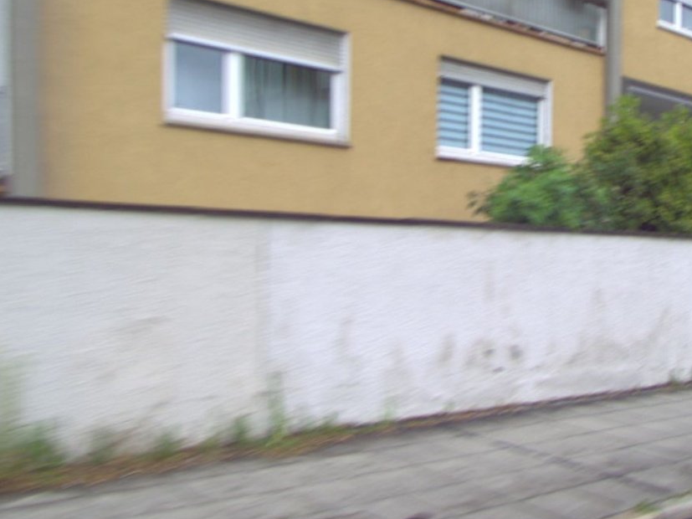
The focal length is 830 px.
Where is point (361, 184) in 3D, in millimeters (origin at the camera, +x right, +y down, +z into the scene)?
(217, -938, 10916)

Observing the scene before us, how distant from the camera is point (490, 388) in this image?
7897mm

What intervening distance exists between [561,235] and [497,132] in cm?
451

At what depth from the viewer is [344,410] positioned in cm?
694

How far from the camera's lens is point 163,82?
373 inches

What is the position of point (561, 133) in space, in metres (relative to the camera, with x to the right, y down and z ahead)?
(3.50, -1.96, 13.13)

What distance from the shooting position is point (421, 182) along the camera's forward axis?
11.5 metres

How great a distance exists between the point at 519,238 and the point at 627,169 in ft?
7.84

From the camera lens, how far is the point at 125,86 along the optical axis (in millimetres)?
9218

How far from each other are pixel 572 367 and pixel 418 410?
6.96 feet

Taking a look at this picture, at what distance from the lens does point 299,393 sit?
22.0 ft

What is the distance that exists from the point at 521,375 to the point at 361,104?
440 cm

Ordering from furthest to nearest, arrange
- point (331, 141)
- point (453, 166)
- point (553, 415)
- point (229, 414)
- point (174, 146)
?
1. point (453, 166)
2. point (331, 141)
3. point (174, 146)
4. point (553, 415)
5. point (229, 414)

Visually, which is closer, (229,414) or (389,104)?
(229,414)

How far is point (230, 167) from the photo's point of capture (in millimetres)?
9894

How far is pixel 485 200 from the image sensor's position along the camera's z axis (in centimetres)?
968

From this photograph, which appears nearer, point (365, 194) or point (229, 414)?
point (229, 414)

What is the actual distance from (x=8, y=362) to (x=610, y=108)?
7.65 metres

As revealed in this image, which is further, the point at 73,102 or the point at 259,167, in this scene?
the point at 259,167

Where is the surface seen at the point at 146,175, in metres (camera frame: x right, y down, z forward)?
(-2.09, -0.86, 9.33)

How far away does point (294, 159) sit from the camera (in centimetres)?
1037

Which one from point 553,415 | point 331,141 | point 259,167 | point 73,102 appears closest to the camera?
point 553,415

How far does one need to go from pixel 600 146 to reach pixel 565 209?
2.09m
